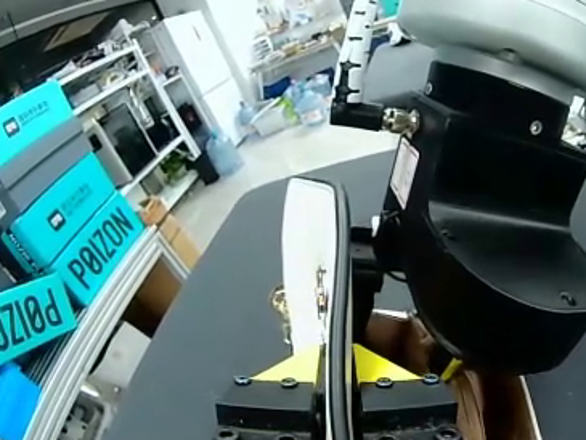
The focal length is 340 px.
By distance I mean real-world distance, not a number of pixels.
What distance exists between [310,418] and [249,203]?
27.98 inches

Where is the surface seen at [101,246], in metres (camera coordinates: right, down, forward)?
(-0.565, 0.073, 0.886)

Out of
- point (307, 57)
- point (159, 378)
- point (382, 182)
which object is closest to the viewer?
point (159, 378)

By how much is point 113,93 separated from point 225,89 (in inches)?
70.42

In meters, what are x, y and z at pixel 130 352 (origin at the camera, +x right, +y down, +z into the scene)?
(-0.627, 0.489, 1.115)

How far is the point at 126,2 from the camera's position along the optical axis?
3.526 m

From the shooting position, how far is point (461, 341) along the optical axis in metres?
0.090

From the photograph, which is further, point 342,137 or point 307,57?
point 307,57

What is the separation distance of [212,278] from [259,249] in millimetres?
99

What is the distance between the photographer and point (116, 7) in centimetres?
350.3

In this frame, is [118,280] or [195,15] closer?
[118,280]

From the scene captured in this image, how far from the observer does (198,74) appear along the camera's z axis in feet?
12.628

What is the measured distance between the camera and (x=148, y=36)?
11.109ft

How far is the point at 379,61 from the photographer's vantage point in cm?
148.3

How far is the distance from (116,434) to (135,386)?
0.089m

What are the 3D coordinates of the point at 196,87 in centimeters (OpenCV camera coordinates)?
(-119.9, -159.1, 379.7)

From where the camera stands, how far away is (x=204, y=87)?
12.910 feet

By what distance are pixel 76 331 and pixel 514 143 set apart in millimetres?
941

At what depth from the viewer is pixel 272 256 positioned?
0.559m

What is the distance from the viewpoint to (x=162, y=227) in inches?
43.82

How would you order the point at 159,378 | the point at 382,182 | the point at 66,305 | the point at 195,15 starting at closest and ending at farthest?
the point at 159,378 → the point at 382,182 → the point at 66,305 → the point at 195,15

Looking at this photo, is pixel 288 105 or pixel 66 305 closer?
pixel 66 305

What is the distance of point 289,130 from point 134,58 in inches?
81.94
